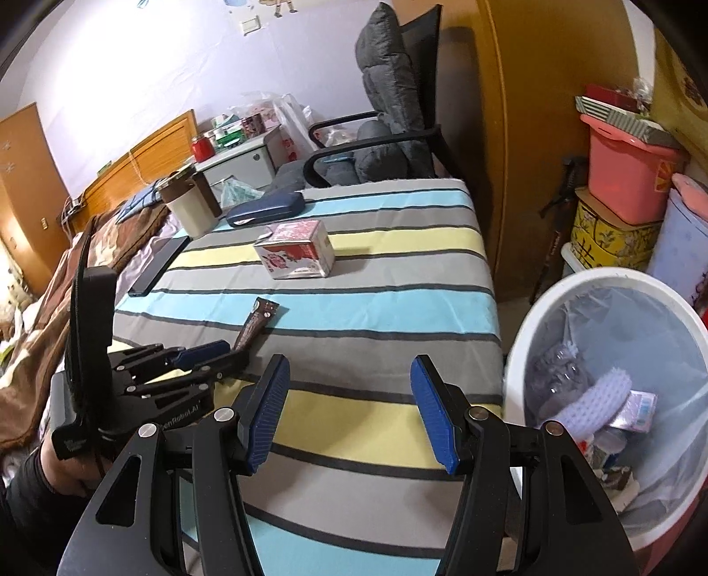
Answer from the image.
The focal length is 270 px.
**Find the distance between the surface at (465, 332) and the camera. Don't use digits.**
One hundred ninety-four millimetres

**The surface at (291, 145) — depth? Don't use digits.**
One thousand ten millimetres

**What depth would a depth sensor at the camera report for the surface at (320, 370)? Don't use digits.**
Two hundred five millimetres

